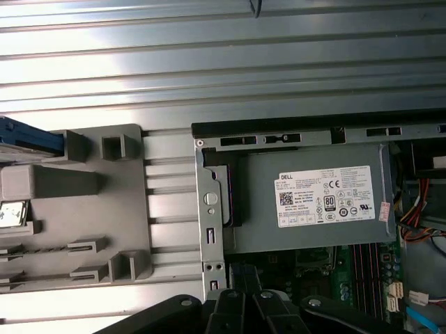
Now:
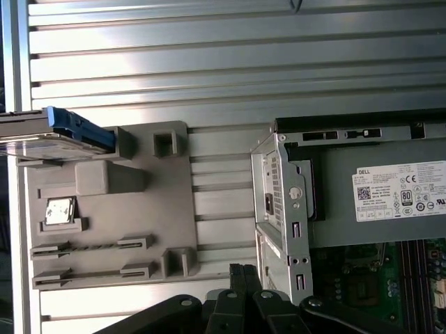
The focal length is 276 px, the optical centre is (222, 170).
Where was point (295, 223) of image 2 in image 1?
[210, 229]
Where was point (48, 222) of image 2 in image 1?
[0, 225]
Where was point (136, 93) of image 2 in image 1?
[91, 96]
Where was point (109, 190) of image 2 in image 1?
[37, 194]
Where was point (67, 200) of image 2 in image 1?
[20, 203]
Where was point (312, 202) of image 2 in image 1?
[228, 208]
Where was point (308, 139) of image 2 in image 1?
[226, 144]
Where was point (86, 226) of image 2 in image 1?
[39, 229]
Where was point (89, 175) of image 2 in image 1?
[15, 179]
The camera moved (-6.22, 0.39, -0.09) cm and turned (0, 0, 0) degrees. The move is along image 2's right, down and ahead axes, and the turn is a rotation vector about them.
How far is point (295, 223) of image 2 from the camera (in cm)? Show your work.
Match in image 1: (210, 229)
Lens distortion: small
Without the rotation = (210, 229) rotated by (0, 0, 0) degrees = (210, 229)
Parallax in x = 210 - 295 = -85 px
Pixels from centre = 210 - 222 = -12 px
Depth = (focal length * move right - pixels from centre * move ahead) / parallax = (276 * (-6.22) - (-12) * (-0.09)) / (-85) = (-1716.72 - 1.08) / (-85) = -1717.8 / (-85) = 20.2 cm
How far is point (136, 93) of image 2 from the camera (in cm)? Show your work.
Match in image 1: (91, 96)
Lens distortion: small
Without the rotation = (91, 96) rotated by (0, 0, 0) degrees = (91, 96)
Parallax in x = 91 - 136 = -45 px
Pixels from centre = 91 - 222 = -131 px
Depth = (focal length * move right - pixels from centre * move ahead) / parallax = (276 * (-6.22) - (-131) * (-0.09)) / (-45) = (-1716.72 - 11.79) / (-45) = -1728.51 / (-45) = 38.4 cm
